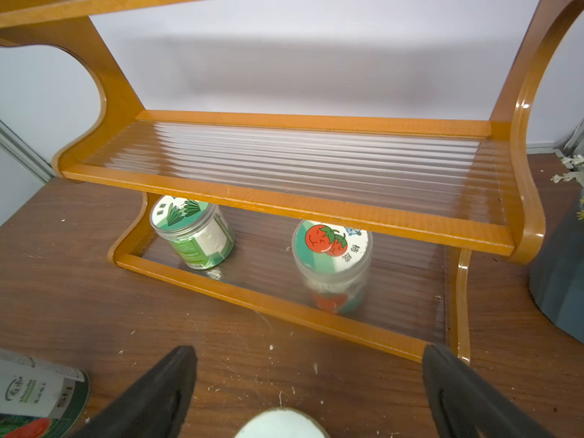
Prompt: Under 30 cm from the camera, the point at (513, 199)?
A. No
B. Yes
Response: B.

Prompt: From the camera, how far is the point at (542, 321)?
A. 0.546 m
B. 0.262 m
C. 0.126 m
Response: B.

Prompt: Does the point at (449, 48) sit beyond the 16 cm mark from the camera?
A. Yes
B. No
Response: A.

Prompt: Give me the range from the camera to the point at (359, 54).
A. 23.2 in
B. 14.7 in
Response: B.

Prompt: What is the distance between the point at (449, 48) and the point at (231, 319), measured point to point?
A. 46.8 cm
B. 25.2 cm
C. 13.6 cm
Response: A.

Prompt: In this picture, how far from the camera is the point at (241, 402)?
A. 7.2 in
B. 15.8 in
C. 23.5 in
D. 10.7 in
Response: D.

